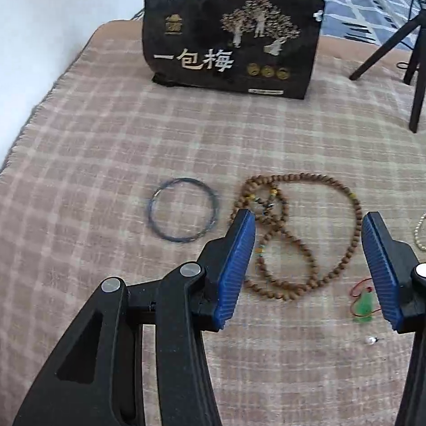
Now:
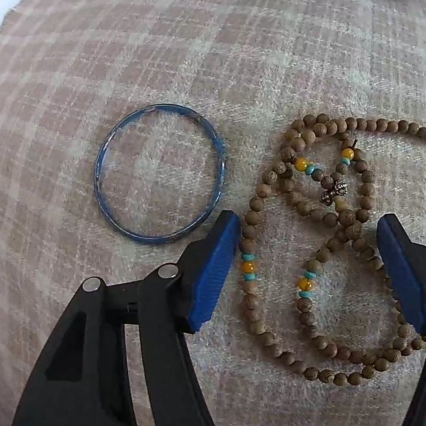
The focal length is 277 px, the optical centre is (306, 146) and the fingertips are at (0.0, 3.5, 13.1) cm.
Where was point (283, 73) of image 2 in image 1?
[238, 157]
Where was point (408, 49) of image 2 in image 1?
[307, 133]
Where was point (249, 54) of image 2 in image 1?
[220, 149]
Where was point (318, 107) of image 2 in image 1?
[258, 172]
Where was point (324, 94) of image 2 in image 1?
[260, 165]
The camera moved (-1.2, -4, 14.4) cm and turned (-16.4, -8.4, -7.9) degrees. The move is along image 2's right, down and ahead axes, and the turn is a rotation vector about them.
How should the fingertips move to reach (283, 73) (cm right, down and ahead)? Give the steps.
Match in image 1: (238, 157)
Lens distortion: small
Corrected for the turn = (238, 157) rotated by (16.4, 8.4, 7.9) degrees = (283, 70)
Parallax in y = 70 - 73 = -3 px, too small to triangulate
Estimated depth ≈ 15.0 cm
Right of the camera ≈ -1.3 cm
Down from the camera ≈ -4.1 cm
From the fingertips = (right, down, depth) - fingertips = (-1.3, -4.1, 15.0) - (0.0, 3.5, 13.1) = (-1.3, -7.6, 1.9) cm
Between the fingers? no
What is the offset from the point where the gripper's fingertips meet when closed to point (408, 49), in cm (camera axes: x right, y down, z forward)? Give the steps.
Match in image 1: (307, 133)
Lens distortion: too large to triangulate
Estimated depth ≈ 17.5 cm
Right of the camera ≈ 7.1 cm
Down from the camera ≈ -6.8 cm
From the fingertips = (right, down, depth) - fingertips = (7.1, -6.8, 17.5) - (0.0, 3.5, 13.1) = (7.1, -10.3, 4.4) cm
Between the fingers? no
